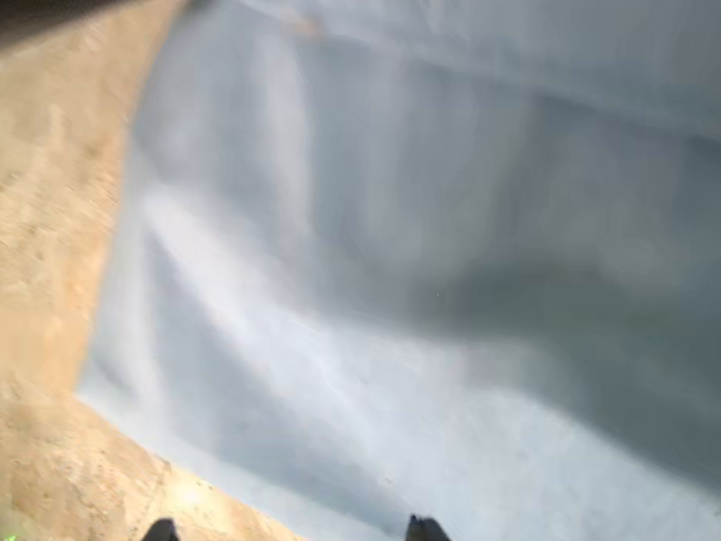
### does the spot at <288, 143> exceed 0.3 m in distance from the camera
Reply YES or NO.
NO

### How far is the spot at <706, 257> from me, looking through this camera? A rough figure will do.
About 0.13 m from the camera.

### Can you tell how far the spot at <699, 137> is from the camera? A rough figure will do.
Around 0.12 m.

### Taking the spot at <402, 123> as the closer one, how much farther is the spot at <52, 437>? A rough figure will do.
Estimated 0.16 m.

